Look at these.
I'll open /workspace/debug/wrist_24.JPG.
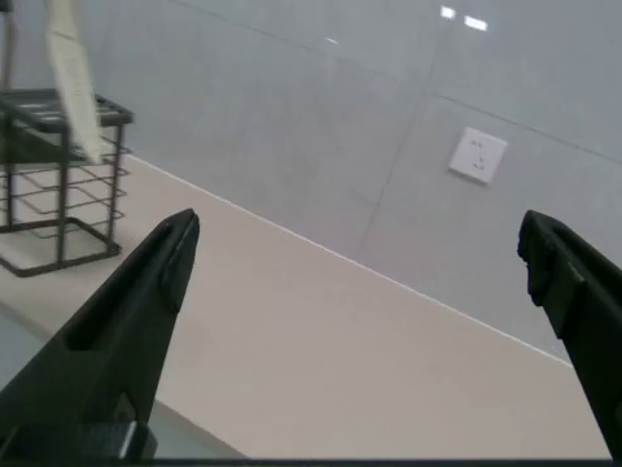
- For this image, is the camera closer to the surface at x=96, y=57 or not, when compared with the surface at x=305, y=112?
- No
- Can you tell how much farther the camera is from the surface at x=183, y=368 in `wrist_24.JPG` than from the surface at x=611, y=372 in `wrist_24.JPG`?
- Approximately 40.3 centimeters
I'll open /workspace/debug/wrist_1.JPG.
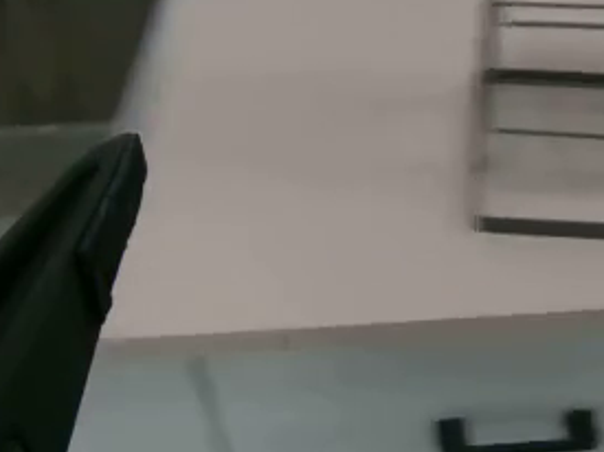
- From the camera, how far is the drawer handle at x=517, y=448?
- Approximately 44.0 centimeters
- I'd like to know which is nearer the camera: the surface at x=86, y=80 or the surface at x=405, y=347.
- The surface at x=405, y=347
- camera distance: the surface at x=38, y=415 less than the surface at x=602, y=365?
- Yes
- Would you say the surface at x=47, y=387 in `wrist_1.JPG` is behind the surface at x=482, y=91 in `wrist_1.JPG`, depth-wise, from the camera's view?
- No
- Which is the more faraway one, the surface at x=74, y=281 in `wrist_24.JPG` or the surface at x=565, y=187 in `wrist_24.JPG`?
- The surface at x=565, y=187 in `wrist_24.JPG`
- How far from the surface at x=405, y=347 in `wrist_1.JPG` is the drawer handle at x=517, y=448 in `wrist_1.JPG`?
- Approximately 13.6 centimeters
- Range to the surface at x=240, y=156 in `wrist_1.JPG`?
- Approximately 46.5 centimeters
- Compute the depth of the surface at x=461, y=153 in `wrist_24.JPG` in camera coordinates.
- Approximately 87.1 centimeters
